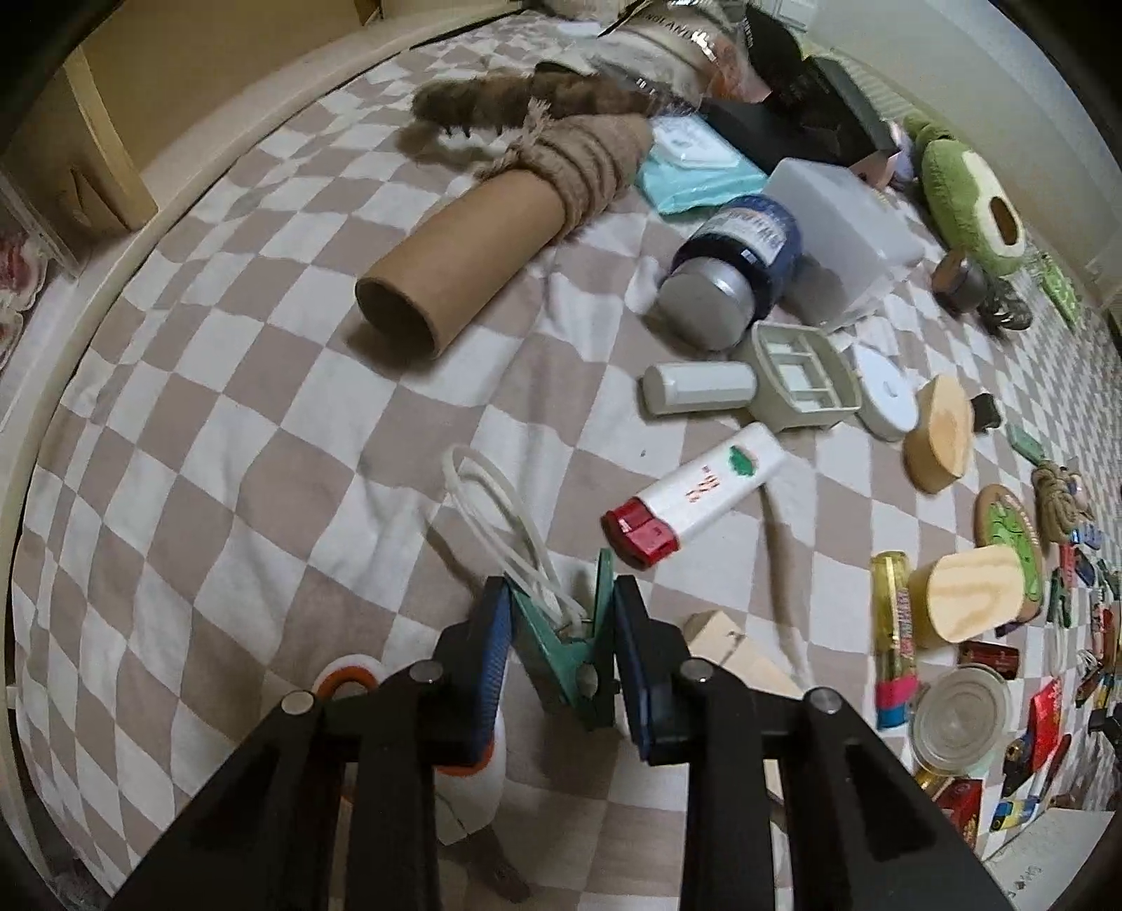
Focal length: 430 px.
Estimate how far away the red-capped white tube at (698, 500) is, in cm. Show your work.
Actual span ≈ 2.3 cm
Edge pixels: (678, 468), (712, 522)
Span in the image = sqrt((712 - 678)^2 + (522 - 468)^2) = 64 px
Distance = focal length * actual span / span in the image = 430 * 2.3 / 64 = 15.5 cm
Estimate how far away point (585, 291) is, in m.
0.177
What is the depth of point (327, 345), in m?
0.151
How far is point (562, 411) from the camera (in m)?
0.155
